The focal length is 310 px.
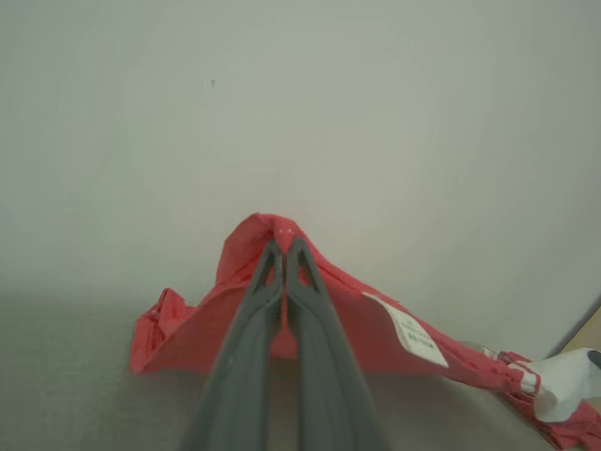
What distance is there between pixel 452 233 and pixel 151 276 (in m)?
0.563

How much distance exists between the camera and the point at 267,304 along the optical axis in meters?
0.079

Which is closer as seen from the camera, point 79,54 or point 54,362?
point 54,362

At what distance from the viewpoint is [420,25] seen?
16.56 inches

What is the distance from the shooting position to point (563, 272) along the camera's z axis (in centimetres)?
86.5

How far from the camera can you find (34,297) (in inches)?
14.03

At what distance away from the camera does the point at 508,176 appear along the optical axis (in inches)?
24.19

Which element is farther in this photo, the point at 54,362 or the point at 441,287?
the point at 441,287

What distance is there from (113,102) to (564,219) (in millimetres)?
958

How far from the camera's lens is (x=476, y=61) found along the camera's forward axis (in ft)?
1.553

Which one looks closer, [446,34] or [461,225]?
[446,34]

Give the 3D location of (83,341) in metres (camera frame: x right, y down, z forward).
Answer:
(-0.203, 0.108, 0.262)

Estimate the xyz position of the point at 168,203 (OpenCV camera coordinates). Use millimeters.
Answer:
(-172, -28, 389)

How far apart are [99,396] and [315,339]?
24.7cm

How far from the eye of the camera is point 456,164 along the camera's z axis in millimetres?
552

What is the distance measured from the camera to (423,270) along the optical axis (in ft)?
2.100

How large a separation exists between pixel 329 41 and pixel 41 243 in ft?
1.428
